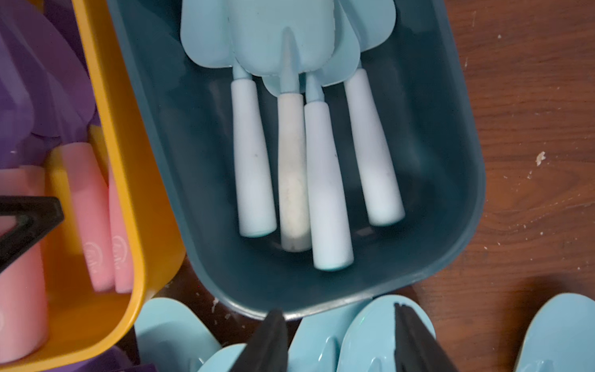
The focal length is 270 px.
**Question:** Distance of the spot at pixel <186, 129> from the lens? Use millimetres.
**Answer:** 177 millimetres.

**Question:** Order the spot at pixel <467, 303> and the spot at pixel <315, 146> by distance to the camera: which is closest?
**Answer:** The spot at pixel <315, 146>.

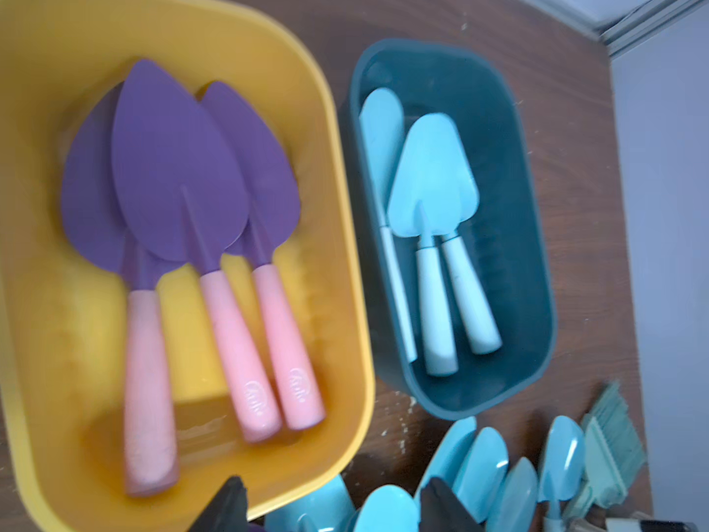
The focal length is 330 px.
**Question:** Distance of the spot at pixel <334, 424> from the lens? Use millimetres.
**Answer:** 201 millimetres.

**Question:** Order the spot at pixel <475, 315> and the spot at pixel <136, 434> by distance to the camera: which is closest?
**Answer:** The spot at pixel <136, 434>.

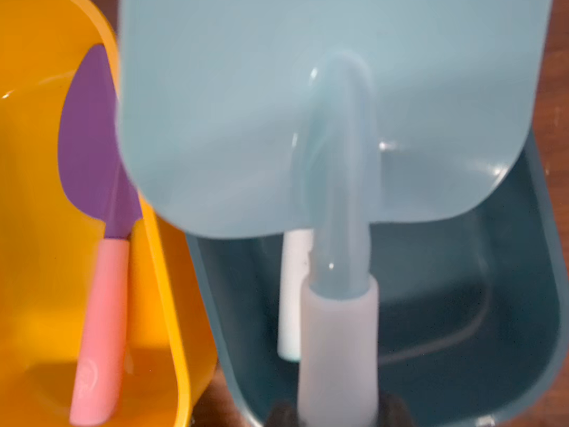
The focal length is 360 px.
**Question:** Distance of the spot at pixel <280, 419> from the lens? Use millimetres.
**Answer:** 83 millimetres.

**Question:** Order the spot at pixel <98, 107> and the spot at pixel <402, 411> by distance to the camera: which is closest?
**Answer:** The spot at pixel <402, 411>.

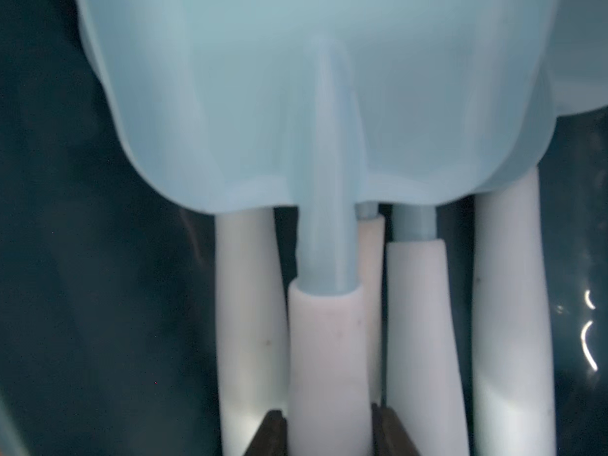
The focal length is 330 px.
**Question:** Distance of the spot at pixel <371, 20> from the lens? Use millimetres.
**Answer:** 73 millimetres.

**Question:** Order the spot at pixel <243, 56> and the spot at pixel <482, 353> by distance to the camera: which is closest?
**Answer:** The spot at pixel <243, 56>.

